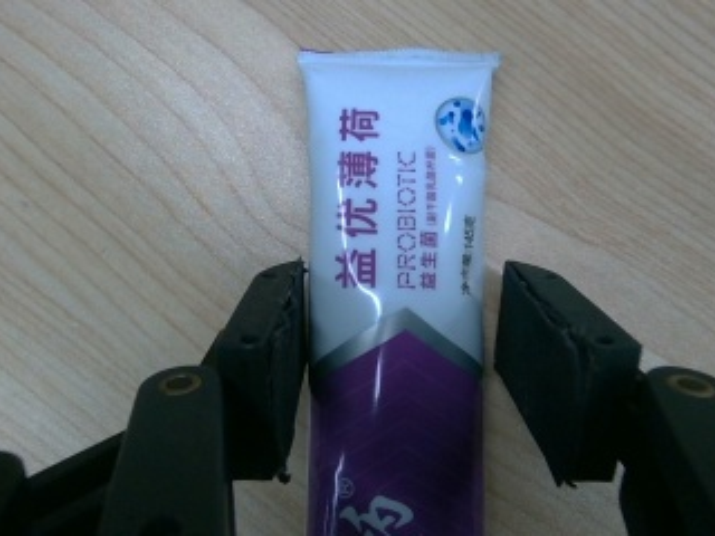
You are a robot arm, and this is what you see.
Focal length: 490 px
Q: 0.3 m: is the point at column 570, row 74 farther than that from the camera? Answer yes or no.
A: no
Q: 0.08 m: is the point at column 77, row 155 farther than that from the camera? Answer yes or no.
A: yes
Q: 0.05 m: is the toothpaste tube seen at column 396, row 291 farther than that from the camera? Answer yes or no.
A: yes
